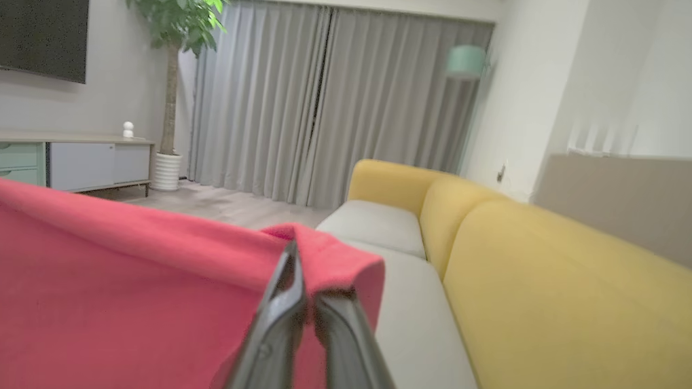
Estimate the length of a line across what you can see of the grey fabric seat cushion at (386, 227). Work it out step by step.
Actual size ~ 52.4 cm
Endpoints: (331, 214), (421, 236)
Size in pixels = sqrt((421 - 331)**2 + (236 - 214)**2) = 93 px
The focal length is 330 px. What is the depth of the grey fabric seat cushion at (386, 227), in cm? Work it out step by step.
Depth = focal length * actual size / size in pixels = 330 * 52.4 / 93 = 185.9 cm
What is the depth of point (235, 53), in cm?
360.0
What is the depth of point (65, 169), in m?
2.113
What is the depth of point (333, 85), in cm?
343.2
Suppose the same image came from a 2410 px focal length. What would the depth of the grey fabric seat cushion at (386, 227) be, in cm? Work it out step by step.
Depth = focal length * actual size / size in pixels = 2410 * 52.4 / 93 = 1357.9 cm
